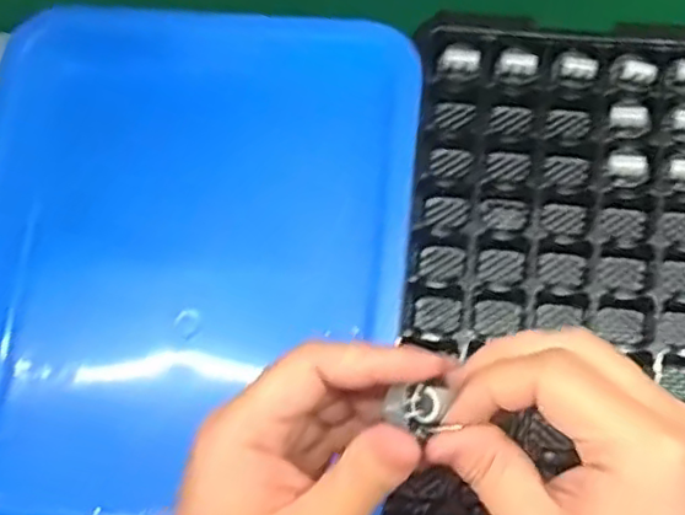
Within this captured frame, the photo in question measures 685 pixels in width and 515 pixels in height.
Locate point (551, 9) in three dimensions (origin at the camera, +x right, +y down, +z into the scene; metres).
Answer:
(0.199, -0.234, 0.680)

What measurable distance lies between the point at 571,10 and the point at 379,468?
0.543 m

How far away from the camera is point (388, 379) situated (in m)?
0.289

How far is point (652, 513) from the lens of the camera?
0.237 meters

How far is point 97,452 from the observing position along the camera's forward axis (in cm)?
64.3

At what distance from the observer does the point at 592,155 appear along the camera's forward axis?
0.452 meters

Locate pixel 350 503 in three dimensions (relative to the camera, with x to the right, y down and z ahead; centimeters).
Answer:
(0.6, 9.0, 28.8)

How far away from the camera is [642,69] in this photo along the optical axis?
455 millimetres

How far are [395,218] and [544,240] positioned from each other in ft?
0.298

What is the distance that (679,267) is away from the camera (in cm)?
44.4

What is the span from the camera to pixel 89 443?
63.8cm

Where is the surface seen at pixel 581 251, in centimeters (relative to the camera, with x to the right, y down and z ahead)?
(15.1, -0.4, 45.3)

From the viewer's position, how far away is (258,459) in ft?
0.951

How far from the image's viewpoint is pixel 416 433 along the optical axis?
28.8 cm
